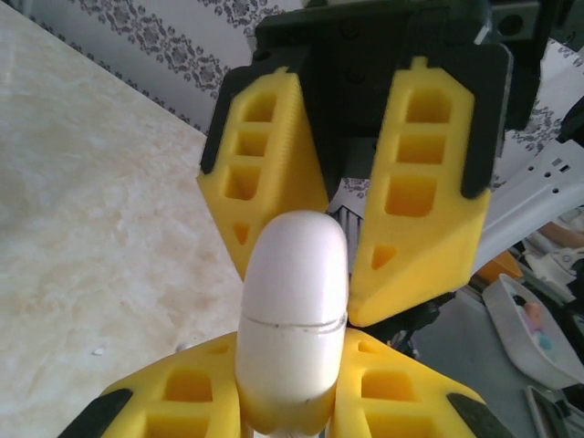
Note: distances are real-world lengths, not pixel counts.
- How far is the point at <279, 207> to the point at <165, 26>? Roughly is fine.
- 676 millimetres
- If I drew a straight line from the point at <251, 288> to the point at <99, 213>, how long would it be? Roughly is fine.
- 396 millimetres
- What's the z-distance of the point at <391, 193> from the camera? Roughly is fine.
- 86 millimetres
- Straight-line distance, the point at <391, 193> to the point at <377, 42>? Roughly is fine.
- 55 millimetres
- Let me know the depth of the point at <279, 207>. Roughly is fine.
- 101 millimetres
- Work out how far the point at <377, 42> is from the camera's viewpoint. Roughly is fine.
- 111 millimetres
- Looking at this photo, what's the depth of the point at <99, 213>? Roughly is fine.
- 406 millimetres
